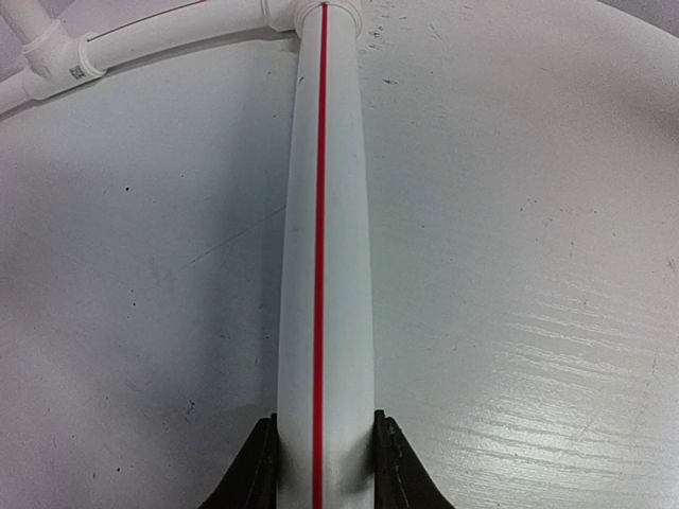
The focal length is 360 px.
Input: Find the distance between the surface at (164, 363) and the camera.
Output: 111 millimeters.
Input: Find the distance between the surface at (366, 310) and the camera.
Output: 93 millimeters.
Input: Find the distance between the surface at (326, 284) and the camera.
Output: 90 millimeters.
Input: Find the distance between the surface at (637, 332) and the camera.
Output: 93 millimeters.
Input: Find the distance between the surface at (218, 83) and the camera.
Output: 167 millimeters.
